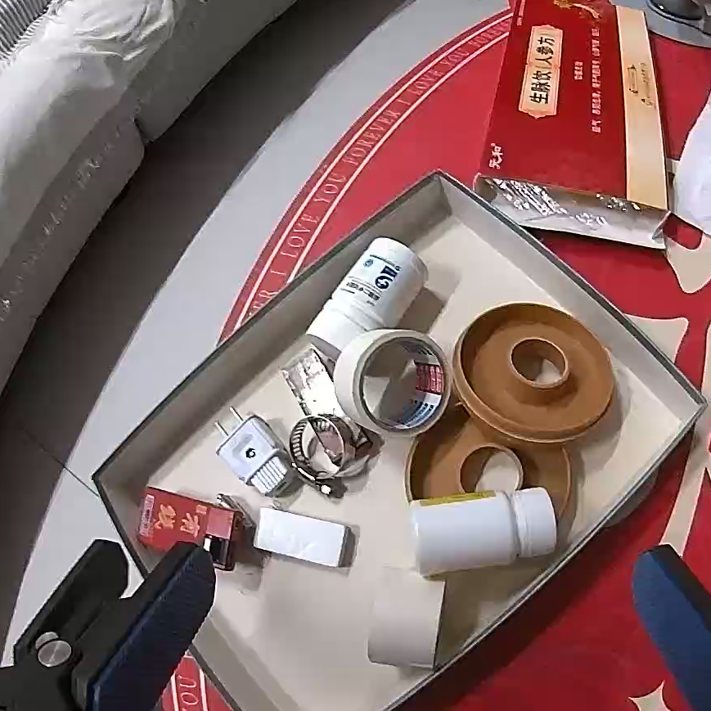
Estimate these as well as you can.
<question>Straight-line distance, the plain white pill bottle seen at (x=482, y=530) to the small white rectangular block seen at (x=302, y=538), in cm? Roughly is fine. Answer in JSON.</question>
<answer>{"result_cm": 10}</answer>
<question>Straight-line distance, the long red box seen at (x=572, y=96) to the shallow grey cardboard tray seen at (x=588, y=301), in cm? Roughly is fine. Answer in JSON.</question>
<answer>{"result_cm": 18}</answer>
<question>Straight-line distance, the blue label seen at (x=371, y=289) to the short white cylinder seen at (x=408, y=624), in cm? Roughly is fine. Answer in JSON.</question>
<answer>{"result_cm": 17}</answer>
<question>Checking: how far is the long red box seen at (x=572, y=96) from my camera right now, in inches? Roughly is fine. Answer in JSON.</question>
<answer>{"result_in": 12}</answer>
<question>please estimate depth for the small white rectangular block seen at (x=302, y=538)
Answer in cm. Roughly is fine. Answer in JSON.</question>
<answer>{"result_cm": 25}</answer>
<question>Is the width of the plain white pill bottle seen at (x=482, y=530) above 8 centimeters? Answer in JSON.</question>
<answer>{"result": false}</answer>
